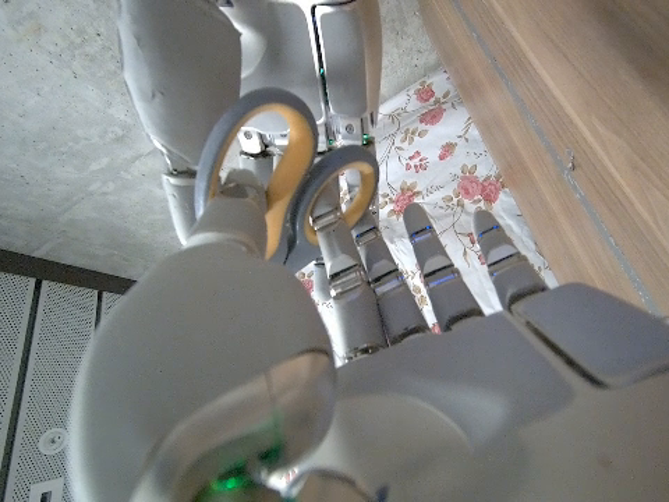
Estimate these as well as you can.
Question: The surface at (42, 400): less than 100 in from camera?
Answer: Yes.

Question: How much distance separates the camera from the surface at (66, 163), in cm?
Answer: 96.6 cm.

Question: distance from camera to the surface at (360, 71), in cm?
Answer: 15.0 cm.

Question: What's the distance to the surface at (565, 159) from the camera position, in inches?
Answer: 12.7 in.

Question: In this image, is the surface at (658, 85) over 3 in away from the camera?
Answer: Yes.

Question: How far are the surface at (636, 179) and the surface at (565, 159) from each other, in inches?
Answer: 4.4 in.

